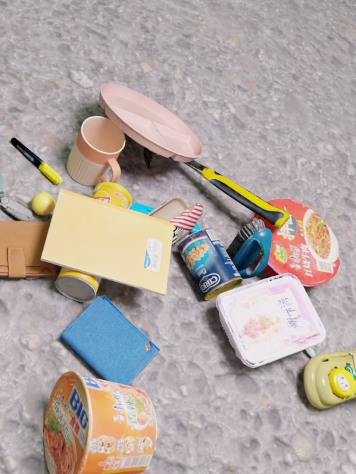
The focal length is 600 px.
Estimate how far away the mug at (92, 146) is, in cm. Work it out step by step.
Opposite edges: (94, 115), (94, 185)
Actual span across the view ≈ 12.6 cm
Span in pixels = 185 - 115 = 70 px
Depth = focal length · actual span / span in pixels = 600 · 12.6 / 70 = 108.0 cm
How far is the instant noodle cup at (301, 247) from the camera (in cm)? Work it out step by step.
Opposite edges: (302, 203), (302, 284)
Actual span across the view ≈ 15.8 cm
Span in pixels = 284 - 203 = 81 px
Depth = focal length · actual span / span in pixels = 600 · 15.8 / 81 = 117.0 cm
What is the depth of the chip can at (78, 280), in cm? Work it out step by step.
Opposite edges: (119, 184), (71, 299)
Actual span across the view ≈ 21.2 cm
Span in pixels = √((119 - 71)² + (299 - 184)²) = 125 px
Depth = focal length · actual span / span in pixels = 600 · 21.2 / 125 = 101.8 cm
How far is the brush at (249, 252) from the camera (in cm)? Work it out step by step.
Opposite edges: (252, 220), (252, 277)
Actual span across the view ≈ 10.2 cm
Span in pixels = 277 - 220 = 57 px
Depth = focal length · actual span / span in pixels = 600 · 10.2 / 57 = 107.4 cm
